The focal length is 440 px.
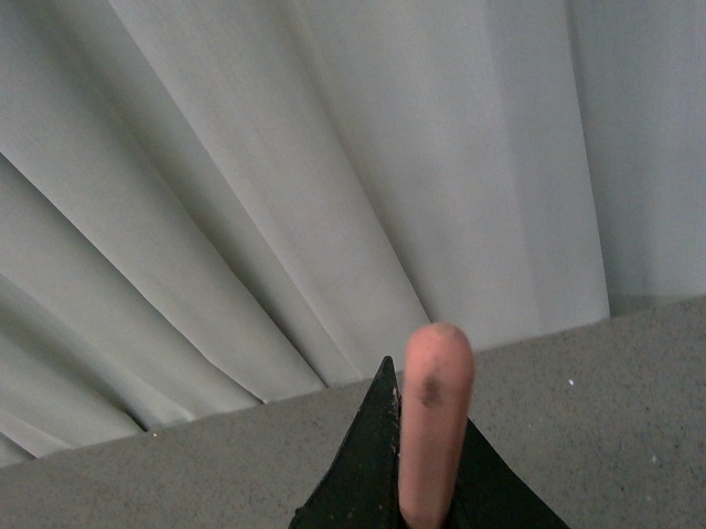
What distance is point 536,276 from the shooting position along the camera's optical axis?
380mm

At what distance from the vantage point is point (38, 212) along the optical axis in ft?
1.128

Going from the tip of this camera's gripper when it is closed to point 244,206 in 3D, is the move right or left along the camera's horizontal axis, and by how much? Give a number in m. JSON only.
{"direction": "left", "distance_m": 0.089}

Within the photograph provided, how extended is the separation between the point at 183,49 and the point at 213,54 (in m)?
0.017

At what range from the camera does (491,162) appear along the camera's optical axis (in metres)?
0.309

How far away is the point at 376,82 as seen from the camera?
0.291m

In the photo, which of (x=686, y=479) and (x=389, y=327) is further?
(x=389, y=327)

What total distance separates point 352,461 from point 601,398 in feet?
1.251

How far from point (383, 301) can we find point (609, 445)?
0.708 ft

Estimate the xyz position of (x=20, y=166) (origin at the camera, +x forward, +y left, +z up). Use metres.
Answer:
(0.301, 0.231, 0.071)

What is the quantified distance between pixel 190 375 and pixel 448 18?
1.399 feet

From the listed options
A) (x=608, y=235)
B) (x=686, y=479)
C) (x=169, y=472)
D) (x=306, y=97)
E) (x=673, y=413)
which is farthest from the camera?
(x=169, y=472)

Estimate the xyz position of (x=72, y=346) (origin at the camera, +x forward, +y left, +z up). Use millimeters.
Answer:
(488, 315, -86)

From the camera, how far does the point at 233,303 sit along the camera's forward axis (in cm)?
41.3

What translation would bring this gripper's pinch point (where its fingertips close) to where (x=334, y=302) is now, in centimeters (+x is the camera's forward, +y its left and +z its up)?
(30.1, 2.5, -0.7)

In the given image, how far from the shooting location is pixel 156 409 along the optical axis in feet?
1.823

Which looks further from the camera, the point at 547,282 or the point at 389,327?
the point at 389,327

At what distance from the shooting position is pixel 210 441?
0.520 m

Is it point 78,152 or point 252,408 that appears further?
point 252,408

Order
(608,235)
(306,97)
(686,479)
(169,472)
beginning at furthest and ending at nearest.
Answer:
1. (169,472)
2. (608,235)
3. (686,479)
4. (306,97)

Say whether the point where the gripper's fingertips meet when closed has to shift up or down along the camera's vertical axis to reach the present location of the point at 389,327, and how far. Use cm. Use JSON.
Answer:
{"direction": "down", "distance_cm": 3.4}

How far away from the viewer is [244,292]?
424 mm

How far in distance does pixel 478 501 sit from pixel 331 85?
11.42 inches

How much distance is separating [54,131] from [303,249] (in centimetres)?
19.0

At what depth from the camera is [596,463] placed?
0.340m

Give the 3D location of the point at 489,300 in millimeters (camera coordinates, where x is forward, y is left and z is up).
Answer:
(414, -128, -29)

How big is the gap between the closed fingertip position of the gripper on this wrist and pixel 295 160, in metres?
0.234
